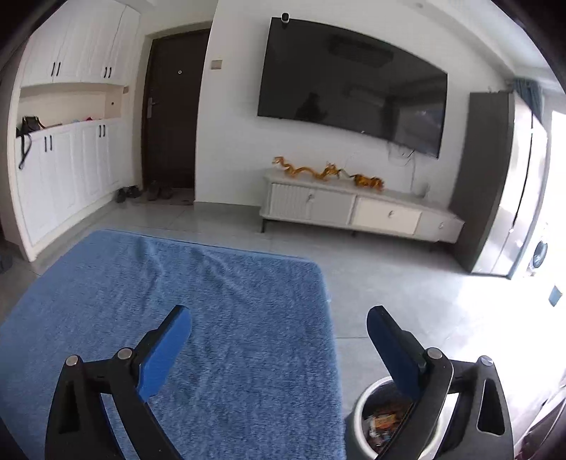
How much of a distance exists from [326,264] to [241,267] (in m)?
0.994

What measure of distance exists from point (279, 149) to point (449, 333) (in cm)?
165.2

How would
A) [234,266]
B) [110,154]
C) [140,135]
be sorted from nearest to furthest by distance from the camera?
[234,266], [110,154], [140,135]

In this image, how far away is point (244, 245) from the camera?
140.6 cm

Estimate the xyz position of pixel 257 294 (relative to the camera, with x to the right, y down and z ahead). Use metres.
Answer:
(-0.036, 0.079, 0.351)

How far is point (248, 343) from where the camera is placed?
0.870 ft

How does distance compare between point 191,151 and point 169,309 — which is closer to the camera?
point 169,309

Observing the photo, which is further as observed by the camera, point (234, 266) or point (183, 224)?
point (183, 224)

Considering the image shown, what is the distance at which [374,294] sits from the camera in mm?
1111

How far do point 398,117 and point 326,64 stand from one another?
2.235ft

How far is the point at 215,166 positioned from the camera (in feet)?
5.258

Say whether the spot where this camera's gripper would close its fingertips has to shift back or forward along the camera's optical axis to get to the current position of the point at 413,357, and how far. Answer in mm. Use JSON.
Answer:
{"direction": "back", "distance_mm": 65}

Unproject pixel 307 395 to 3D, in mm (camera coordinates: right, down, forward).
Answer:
(32, 171, 207)

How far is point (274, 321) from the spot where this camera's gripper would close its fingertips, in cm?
19.0

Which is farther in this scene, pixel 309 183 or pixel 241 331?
pixel 309 183

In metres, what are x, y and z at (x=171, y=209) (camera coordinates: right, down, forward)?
(-0.981, -0.333, 1.788)

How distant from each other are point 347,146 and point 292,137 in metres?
0.426

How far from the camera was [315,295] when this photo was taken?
0.363 meters

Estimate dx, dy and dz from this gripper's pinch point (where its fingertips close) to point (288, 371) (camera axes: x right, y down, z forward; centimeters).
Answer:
(1.0, 11.6, 10.6)

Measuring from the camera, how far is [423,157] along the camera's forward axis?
1.492m

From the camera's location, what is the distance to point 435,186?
1615 mm

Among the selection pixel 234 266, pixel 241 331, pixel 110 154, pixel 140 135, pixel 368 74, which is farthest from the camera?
pixel 140 135

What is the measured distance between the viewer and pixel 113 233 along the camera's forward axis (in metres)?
0.443

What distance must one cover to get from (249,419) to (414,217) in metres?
1.769

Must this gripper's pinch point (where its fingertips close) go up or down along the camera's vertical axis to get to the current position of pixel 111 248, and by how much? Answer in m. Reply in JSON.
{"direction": "up", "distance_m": 0.031}

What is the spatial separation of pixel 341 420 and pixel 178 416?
17.8cm

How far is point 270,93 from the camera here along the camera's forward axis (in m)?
1.261
